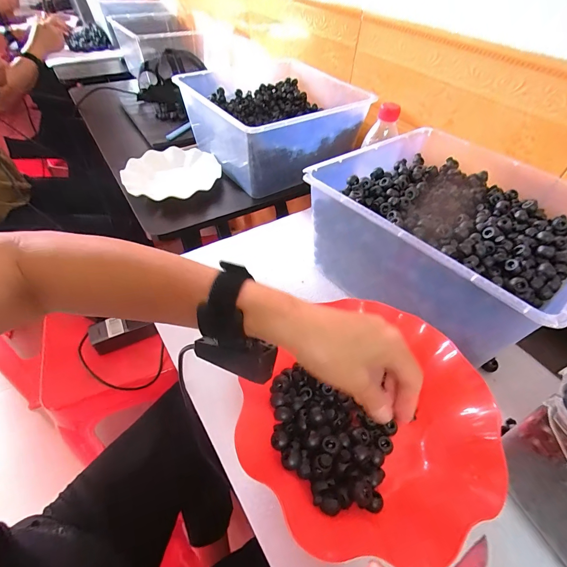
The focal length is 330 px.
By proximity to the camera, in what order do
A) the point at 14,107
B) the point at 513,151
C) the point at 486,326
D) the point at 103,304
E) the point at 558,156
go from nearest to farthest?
the point at 103,304 < the point at 486,326 < the point at 558,156 < the point at 513,151 < the point at 14,107

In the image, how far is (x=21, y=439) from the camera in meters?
1.023

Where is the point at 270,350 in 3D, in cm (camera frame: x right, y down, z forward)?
(-1.1, 5.8, 28.4)

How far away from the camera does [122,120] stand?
87.2 centimetres

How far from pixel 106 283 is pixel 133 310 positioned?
3.2cm

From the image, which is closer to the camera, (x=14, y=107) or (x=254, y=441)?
(x=254, y=441)

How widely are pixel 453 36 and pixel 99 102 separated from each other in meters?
0.810

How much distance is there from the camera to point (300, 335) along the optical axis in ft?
0.756

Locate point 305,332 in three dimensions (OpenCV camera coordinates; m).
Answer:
(0.016, 0.035, 0.230)

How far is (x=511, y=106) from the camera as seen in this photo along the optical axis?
48.1 centimetres

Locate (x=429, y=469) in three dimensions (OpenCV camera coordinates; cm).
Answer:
(13.2, 16.9, 29.7)

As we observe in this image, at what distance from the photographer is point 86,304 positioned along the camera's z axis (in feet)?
0.870

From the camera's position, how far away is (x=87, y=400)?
2.111 feet

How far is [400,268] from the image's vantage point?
1.189ft

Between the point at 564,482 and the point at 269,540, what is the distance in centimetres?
23.0

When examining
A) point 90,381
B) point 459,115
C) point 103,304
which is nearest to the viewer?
point 103,304

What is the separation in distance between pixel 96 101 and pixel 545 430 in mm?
1063

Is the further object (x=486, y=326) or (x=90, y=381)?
(x=90, y=381)

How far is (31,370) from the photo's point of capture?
916 millimetres

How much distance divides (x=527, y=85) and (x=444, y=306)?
0.360 metres

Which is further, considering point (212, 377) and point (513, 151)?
point (513, 151)

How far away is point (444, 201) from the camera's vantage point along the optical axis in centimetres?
46.4

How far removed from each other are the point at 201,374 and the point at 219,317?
0.147m
